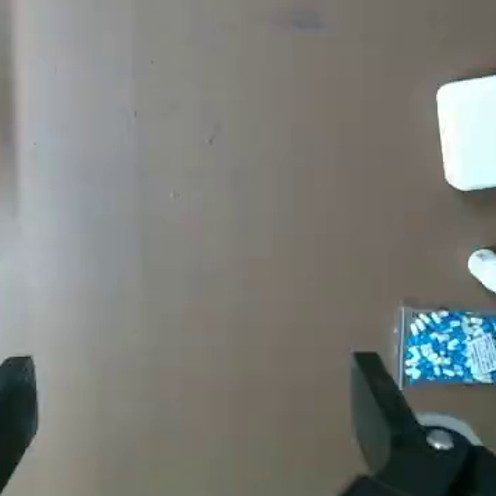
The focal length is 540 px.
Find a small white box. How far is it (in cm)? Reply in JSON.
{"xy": [484, 131], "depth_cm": 51.8}
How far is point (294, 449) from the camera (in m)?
0.613
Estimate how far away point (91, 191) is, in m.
0.582
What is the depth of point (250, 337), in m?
0.597
